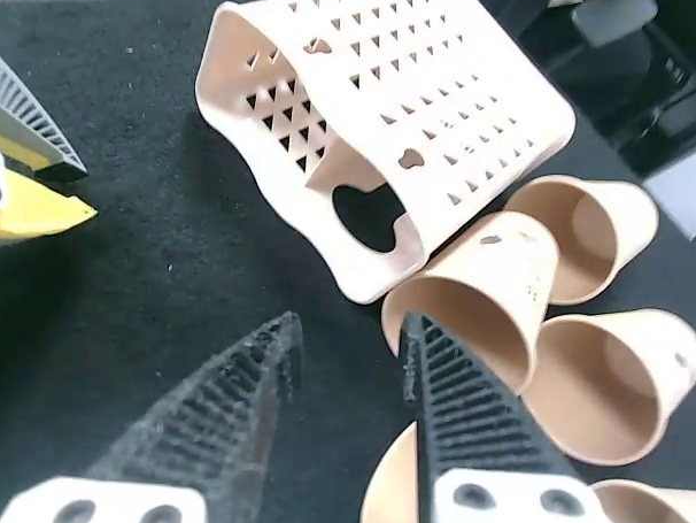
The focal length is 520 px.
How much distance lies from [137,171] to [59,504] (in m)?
0.200

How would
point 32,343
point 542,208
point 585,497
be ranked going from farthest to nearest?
point 542,208
point 32,343
point 585,497

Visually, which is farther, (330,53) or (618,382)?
(618,382)

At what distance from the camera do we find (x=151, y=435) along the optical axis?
0.297ft

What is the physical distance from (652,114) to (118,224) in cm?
175.0

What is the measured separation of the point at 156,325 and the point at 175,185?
0.234 feet

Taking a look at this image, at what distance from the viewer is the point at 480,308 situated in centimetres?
28.7

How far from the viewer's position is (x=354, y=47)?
245 mm

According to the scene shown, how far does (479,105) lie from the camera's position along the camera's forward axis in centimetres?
26.9

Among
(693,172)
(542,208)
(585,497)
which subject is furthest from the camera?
(693,172)

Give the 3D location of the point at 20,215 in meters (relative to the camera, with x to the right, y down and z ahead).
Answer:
(-0.101, -0.014, 0.160)

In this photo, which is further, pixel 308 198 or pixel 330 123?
pixel 308 198

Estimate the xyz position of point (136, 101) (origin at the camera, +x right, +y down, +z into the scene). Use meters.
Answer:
(-0.108, -0.081, 0.263)

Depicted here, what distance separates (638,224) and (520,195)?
0.071 metres

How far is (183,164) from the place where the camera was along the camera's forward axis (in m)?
0.260

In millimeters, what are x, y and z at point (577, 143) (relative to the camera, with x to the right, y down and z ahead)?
(191, -99, 438)

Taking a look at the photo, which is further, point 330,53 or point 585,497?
point 330,53

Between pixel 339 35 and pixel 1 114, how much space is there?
5.63 inches

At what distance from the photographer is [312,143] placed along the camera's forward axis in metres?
0.301

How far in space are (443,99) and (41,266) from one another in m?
0.196

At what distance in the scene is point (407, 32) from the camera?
0.870 ft

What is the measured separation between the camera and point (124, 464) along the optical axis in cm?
8.4

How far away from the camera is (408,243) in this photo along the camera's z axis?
0.297 m
